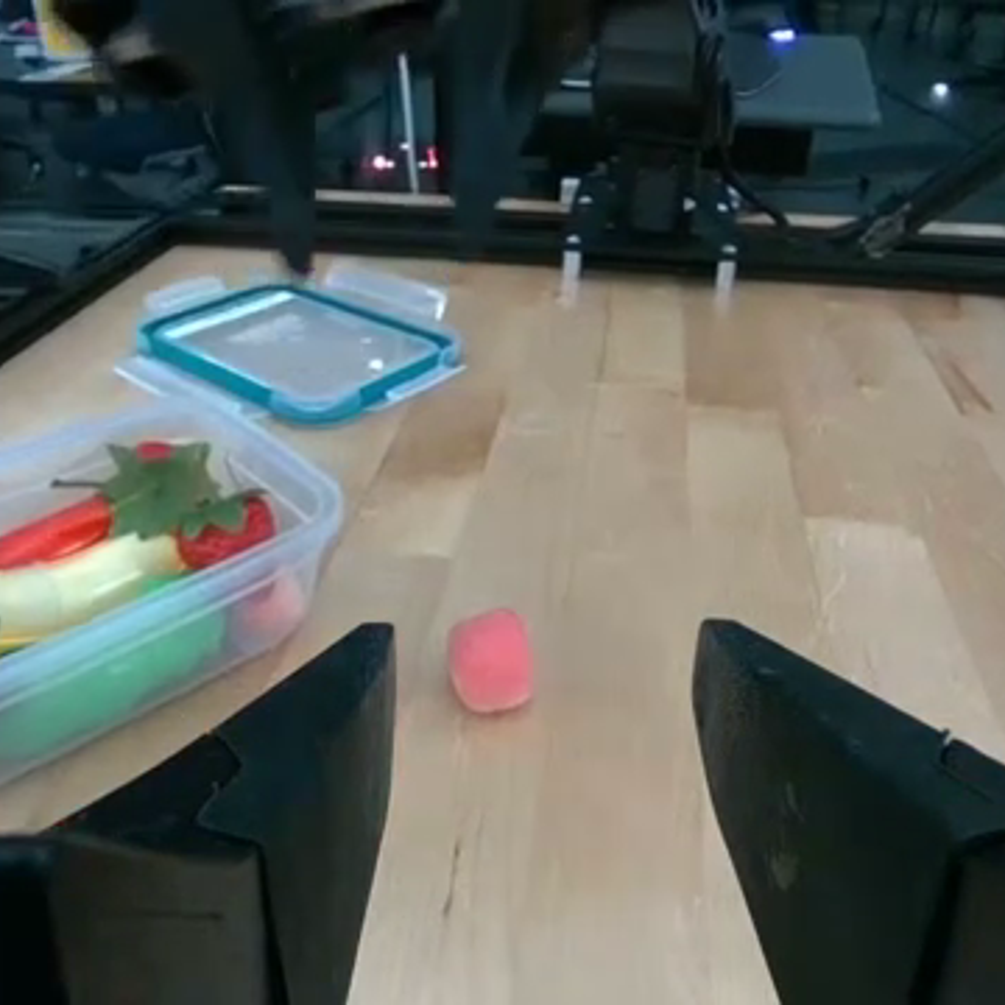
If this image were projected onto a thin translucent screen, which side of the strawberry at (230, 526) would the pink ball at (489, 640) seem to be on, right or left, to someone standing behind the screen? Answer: Left
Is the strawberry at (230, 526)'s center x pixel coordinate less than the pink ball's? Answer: Yes
